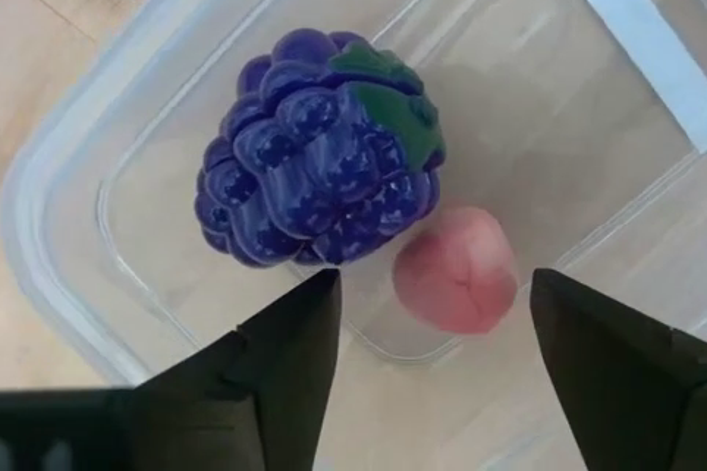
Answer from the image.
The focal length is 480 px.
[request] Subtracting the camera distance of the tupperware located at (56, 222) from that of the purple berry located at (316, 148), is the result negative or positive? Answer in JSON.
[reply] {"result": "negative"}
[request] Would a line sliding down from the top of the photo reach the tupperware located at (56, 222) before the purple berry located at (316, 148)? Answer in JSON.
[reply] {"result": "no"}
[request] A sideways reach starts at the purple berry located at (316, 148) and ends at the tupperware located at (56, 222). Which image direction is that, left or right? Answer in JSON.
[reply] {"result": "left"}
[request] If this shot were displayed unmirrored, unlike a selfie preview, is the pink fruit located at (455, 269) on the right or left of the tupperware located at (56, 222)? Answer in JSON.
[reply] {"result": "right"}
[request] A horizontal scan of the image sees the pink fruit located at (455, 269) before the purple berry located at (316, 148). At which edge, left or right, does the scan finish? Answer in JSON.
[reply] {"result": "left"}
[request] Sweeping upward from the bottom border of the picture, would the pink fruit located at (455, 269) be reached before the purple berry located at (316, 148)? Answer in JSON.
[reply] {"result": "yes"}
